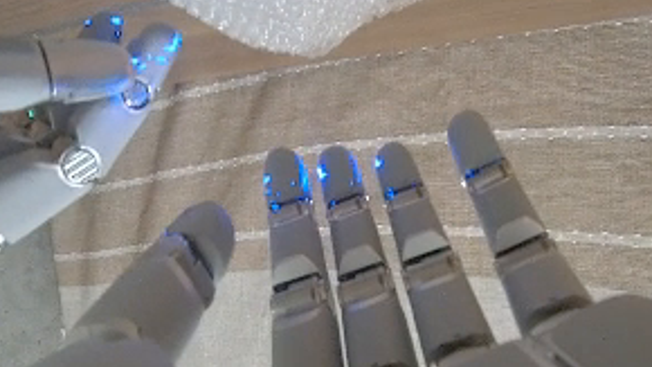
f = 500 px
**Question:** What's the depth of the surface at [3, 30] in this frame, in m? Round it.
**Answer:** 0.57

**Question:** Tell me the distance between the surface at [23, 25] and the surface at [590, 93]. Use m. Round it.
**Answer:** 0.61

**Question:** depth from camera for the surface at [14, 217]
Use m. Round it.
**Answer:** 0.19

